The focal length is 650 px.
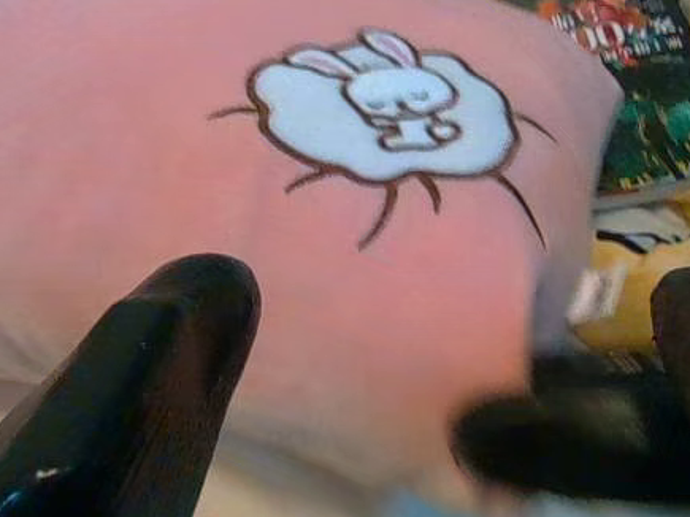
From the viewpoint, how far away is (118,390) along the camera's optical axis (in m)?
0.07

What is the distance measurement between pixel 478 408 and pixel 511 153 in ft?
0.30

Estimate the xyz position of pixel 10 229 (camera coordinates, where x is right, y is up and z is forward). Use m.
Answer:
(-0.098, 0.009, 0.197)

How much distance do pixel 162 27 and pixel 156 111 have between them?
0.142 ft

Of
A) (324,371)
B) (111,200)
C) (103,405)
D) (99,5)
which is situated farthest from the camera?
(99,5)

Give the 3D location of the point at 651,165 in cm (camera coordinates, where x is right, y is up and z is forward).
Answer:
(18.5, 5.6, 36.9)

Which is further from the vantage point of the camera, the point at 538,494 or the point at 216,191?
the point at 216,191

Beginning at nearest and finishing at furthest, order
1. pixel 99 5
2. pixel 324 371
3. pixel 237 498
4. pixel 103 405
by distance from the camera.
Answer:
pixel 103 405 → pixel 324 371 → pixel 99 5 → pixel 237 498

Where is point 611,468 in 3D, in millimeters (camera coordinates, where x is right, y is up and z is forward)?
(51, -40, 120)

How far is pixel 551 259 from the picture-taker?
0.18m

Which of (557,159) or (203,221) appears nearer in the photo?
(203,221)

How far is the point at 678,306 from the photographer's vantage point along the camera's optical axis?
0.305 ft

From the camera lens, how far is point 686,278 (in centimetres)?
9.4

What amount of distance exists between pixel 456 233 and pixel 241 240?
2.21 inches

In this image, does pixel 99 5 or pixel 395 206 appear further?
pixel 99 5

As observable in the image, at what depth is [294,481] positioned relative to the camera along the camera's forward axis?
11.00 inches

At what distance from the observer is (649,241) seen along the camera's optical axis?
0.980 feet

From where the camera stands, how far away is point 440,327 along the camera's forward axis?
0.505 ft

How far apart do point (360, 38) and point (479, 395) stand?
0.453ft

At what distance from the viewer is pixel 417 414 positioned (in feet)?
0.50

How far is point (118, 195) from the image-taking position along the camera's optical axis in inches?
7.33

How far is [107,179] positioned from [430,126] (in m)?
0.10

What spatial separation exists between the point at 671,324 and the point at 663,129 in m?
0.34
